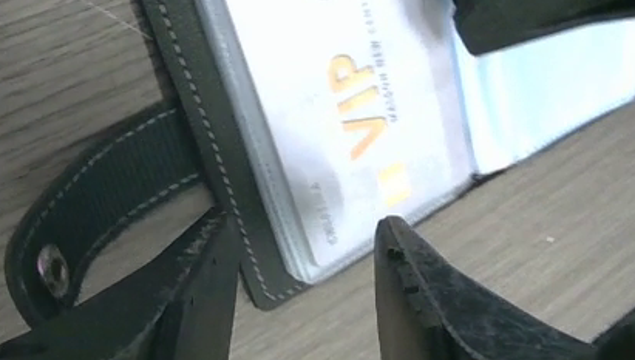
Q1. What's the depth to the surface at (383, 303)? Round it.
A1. 13 centimeters

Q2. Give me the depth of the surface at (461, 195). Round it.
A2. 20 centimeters

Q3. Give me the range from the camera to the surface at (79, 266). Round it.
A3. 13 centimeters

